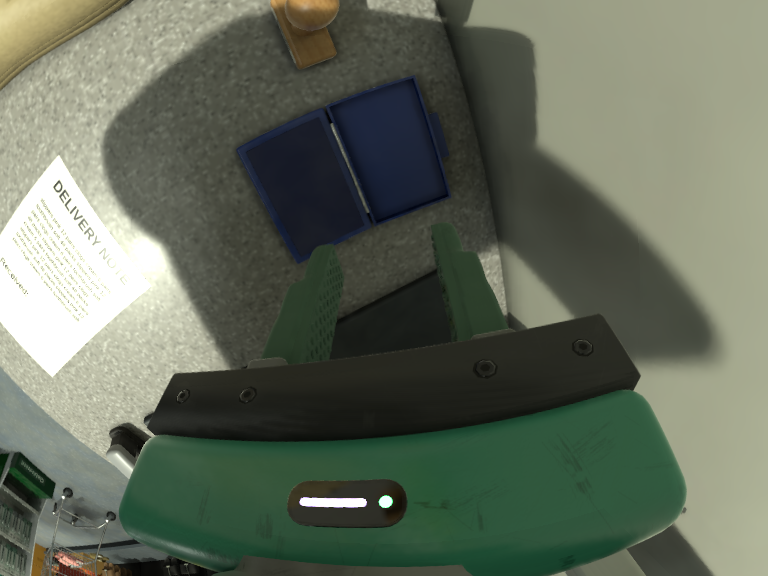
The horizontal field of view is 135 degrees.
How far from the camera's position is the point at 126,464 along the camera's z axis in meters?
0.266

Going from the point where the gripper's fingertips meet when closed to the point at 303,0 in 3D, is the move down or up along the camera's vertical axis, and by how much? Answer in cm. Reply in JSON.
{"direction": "up", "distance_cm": 13.8}

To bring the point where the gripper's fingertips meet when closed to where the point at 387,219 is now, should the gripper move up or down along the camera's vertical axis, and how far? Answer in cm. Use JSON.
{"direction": "up", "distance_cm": 4.2}

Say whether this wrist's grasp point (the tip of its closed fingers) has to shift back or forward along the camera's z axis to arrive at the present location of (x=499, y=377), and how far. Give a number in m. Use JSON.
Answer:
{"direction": "back", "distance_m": 0.096}

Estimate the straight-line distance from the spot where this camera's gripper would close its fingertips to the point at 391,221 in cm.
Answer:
14.5

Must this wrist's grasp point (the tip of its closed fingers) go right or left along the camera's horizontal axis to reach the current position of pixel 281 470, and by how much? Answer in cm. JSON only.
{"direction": "left", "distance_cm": 1.8}

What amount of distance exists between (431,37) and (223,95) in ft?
0.571

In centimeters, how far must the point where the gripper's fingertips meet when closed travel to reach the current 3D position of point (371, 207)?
13.3

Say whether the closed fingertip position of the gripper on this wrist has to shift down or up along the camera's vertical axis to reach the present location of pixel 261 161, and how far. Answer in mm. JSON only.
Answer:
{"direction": "up", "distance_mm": 77}

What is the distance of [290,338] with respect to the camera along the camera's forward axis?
0.098m

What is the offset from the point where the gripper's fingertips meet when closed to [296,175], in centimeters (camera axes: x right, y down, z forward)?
(-6.7, -6.9, 7.9)

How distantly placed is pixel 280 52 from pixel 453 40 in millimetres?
145

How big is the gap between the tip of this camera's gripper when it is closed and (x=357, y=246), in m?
0.143

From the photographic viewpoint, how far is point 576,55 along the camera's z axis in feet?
0.425

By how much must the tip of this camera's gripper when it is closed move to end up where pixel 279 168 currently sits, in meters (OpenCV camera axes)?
(-0.079, -0.073, 0.072)

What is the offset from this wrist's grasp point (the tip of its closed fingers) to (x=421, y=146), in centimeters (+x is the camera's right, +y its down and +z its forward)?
(3.0, -10.0, 9.8)

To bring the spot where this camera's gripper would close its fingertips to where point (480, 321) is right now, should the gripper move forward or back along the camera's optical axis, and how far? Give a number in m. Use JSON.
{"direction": "back", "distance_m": 0.066}

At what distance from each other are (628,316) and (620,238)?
0.063 m

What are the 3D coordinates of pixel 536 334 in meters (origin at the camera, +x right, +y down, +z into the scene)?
(0.031, 0.010, 0.062)

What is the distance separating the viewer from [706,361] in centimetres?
12.8
